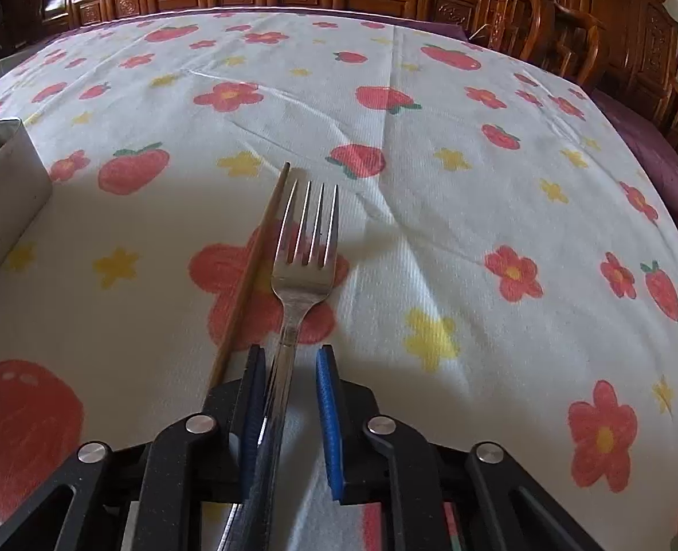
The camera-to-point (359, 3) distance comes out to 34 inches.
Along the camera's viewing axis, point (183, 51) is 13 inches out.
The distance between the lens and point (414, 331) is 6 inches.
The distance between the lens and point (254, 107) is 9 inches.
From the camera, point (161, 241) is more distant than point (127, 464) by 4 inches.
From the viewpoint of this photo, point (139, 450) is 3 inches away.
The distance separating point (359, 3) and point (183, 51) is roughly 34 inches.
